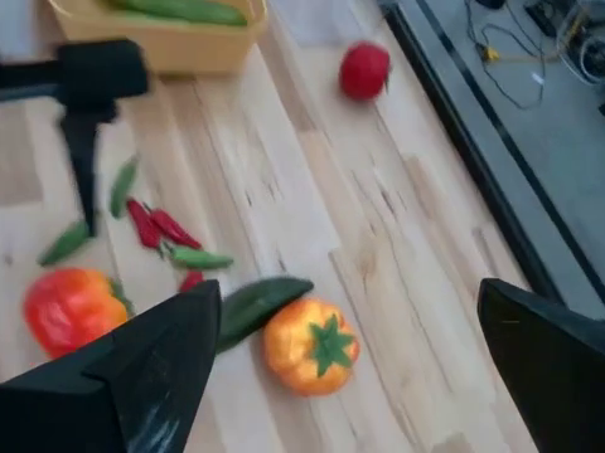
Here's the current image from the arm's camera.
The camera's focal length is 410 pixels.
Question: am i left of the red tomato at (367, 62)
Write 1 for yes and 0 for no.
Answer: 1

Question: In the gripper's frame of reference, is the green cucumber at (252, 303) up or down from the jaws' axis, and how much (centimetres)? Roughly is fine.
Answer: It's 13 centimetres down.

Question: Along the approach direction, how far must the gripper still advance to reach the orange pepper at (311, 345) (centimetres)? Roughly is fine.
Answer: 18 centimetres more.

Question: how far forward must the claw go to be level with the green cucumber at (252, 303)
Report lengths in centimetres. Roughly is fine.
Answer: Approximately 22 centimetres.

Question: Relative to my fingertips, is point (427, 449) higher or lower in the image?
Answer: Point (427, 449) is lower in the image.

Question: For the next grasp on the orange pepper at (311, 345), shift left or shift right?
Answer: That's left.

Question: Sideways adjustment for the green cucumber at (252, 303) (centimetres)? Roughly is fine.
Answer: Something like 7 centimetres left.

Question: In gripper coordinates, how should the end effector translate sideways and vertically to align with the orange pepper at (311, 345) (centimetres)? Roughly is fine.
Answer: It's 1 centimetre left and 15 centimetres down in the gripper's frame.

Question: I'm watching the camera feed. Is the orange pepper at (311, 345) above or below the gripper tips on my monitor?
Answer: In the image, the orange pepper at (311, 345) is below the gripper tips.

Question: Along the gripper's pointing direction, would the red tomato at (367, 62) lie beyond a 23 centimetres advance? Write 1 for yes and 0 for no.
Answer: 1

